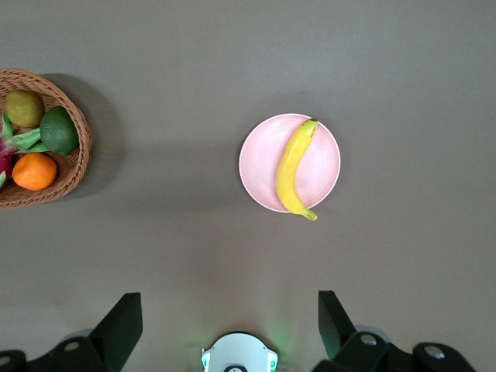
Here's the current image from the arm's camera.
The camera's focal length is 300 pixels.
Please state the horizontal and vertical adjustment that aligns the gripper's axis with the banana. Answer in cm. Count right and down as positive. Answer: 11.3, -10.6
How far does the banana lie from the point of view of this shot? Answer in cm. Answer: 56.1
